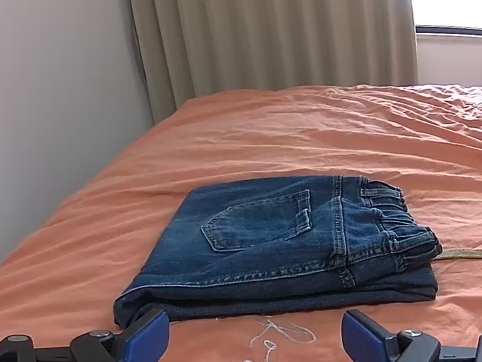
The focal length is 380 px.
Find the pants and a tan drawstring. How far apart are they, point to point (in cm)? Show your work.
Pants: at (278, 251), depth ≈ 39.5 cm
Tan drawstring: at (480, 255), depth ≈ 41.0 cm
Difference in the image plane ≈ 25.5 cm
Depth difference = 41.0 − 39.5 = 1.5 cm
Total distance = √(difference in the image plane² + depth difference²) = √(25.5² + 1.5²) = 25.5 cm
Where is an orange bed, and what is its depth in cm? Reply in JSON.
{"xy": [480, 151], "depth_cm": 62.6}
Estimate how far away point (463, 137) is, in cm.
70.9
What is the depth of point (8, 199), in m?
1.02
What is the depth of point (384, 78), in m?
1.66
